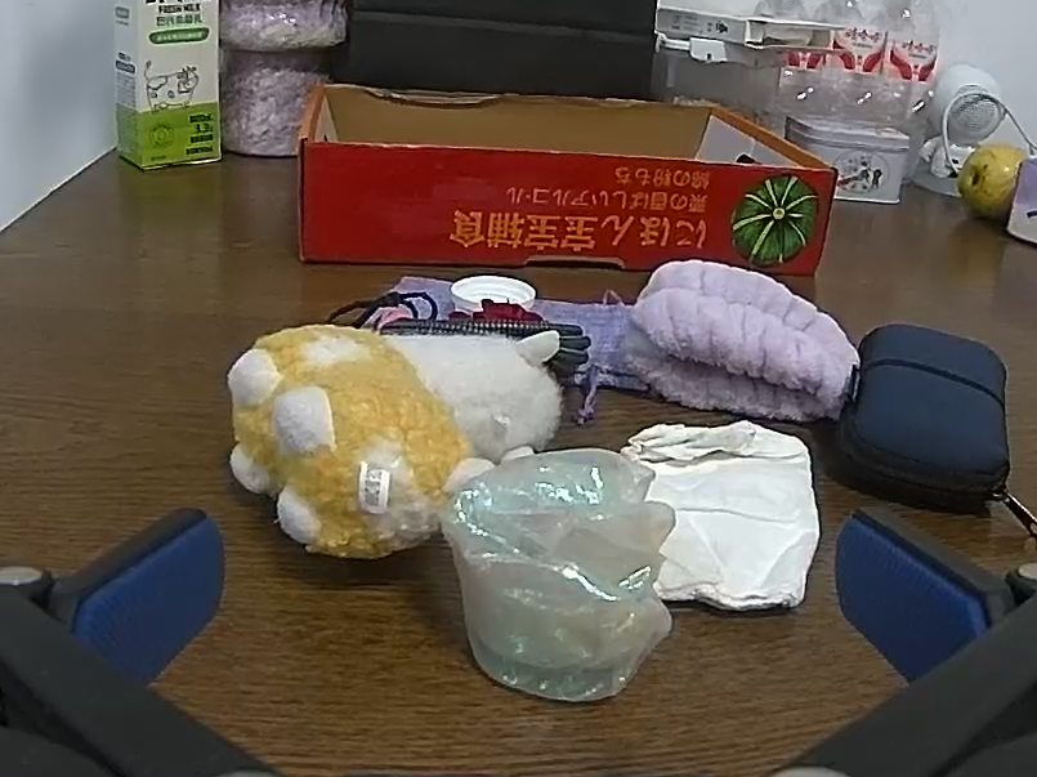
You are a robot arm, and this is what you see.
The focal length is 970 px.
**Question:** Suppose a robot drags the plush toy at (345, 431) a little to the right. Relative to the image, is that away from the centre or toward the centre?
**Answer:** toward the centre

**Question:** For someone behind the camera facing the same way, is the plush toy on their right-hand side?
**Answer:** no

